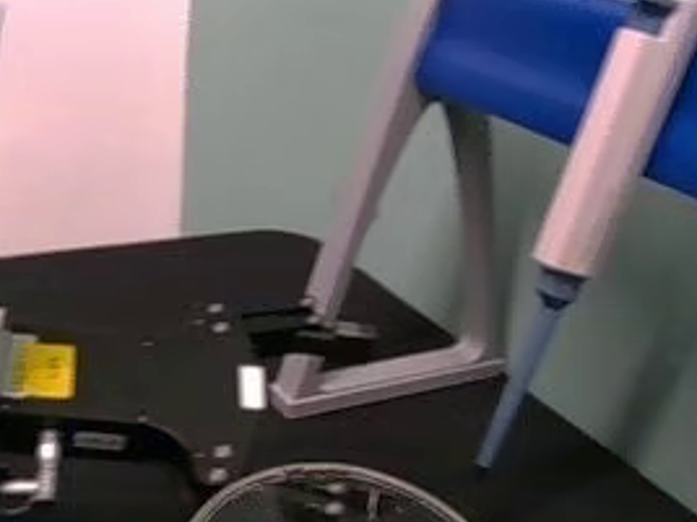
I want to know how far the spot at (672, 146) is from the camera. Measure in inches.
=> 16.7
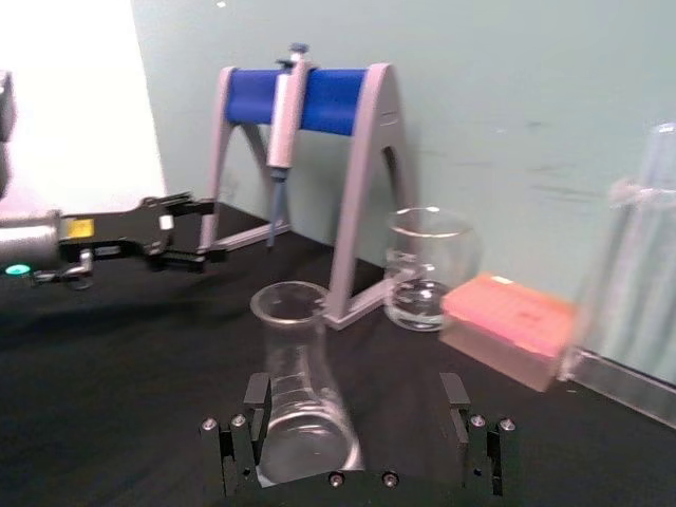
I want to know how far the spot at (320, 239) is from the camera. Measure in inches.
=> 27.5
